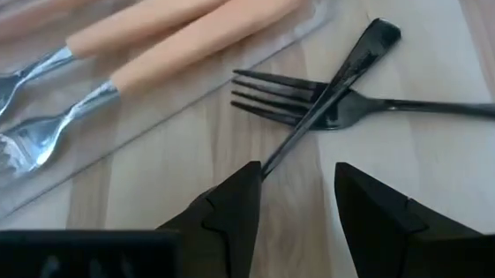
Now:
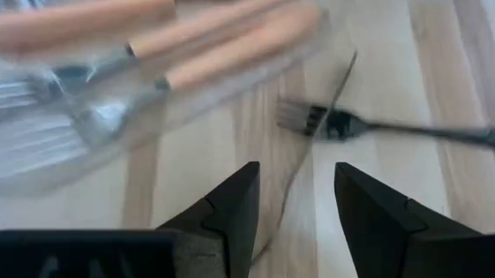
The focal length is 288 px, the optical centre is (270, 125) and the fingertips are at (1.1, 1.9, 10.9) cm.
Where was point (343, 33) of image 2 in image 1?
[356, 3]
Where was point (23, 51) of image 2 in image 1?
out of view
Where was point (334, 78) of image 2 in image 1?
[345, 57]
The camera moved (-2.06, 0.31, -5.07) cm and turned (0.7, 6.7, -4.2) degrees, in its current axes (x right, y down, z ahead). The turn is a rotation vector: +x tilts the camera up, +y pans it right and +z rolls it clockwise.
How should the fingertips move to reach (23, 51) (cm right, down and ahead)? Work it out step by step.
Same point in image 1: out of view, so can't triangulate
Depth ≈ 15.8 cm
Right of the camera ≈ -13.7 cm
Down from the camera ≈ -4.1 cm
From the fingertips = (right, down, depth) - fingertips = (-13.7, -4.1, 15.8) - (1.1, 1.9, 10.9) = (-14.8, -6.0, 4.9) cm
Between the fingers? no
